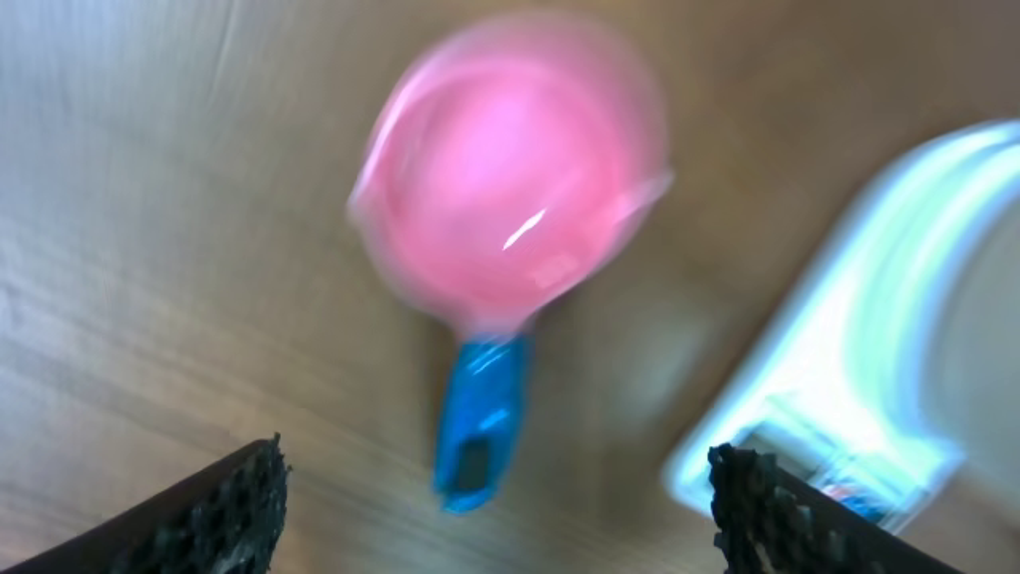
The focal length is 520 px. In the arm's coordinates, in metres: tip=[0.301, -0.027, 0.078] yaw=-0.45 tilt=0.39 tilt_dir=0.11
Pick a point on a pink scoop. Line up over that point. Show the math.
Pink scoop: at (515, 174)
Going straight down, the gripper lands at: (420, 322)
Error right in the image ≈ 0.029 m
Error up in the image ≈ 0.051 m
Image right, in the arm's axes = (cos(yaw), sin(yaw)) = (cos(-0.45), sin(-0.45)) = (0.900, -0.435)
Image up, in the arm's axes = (-sin(yaw), cos(yaw)) = (0.435, 0.900)
Move = error right · image right + error up · image up = 0.029 · (0.900, -0.435) + 0.051 · (0.435, 0.900) = (0.048, 0.033) m
Target = tip + move = (0.301, -0.027) + (0.048, 0.033) = (0.349, 0.006) m
Distance to move = √(0.048² + 0.033²) = 0.058 m
Already lined up (within 0.02 m)? 0.058 ≥ 0.02, so no
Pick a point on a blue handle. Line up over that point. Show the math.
Blue handle: at (483, 407)
Going straight down, the gripper lands at: (420, 322)
Error right in the image ≈ 0.015 m
Error up in the image ≈ -0.023 m
Image right, in the arm's axes = (cos(yaw), sin(yaw)) = (cos(-0.45), sin(-0.45)) = (0.900, -0.435)
Image up, in the arm's axes = (-sin(yaw), cos(yaw)) = (0.435, 0.900)
Move = error right · image right + error up · image up = 0.015 · (0.900, -0.435) + (-0.023) · (0.435, 0.900) = (0.003, -0.027) m
Target = tip + move = (0.301, -0.027) + (0.003, -0.027) = (0.304, -0.054) m
Distance to move = √(0.003² + (-0.027)²) = 0.027 m
Already lined up (within 0.02 m)? 0.027 ≥ 0.02, so no
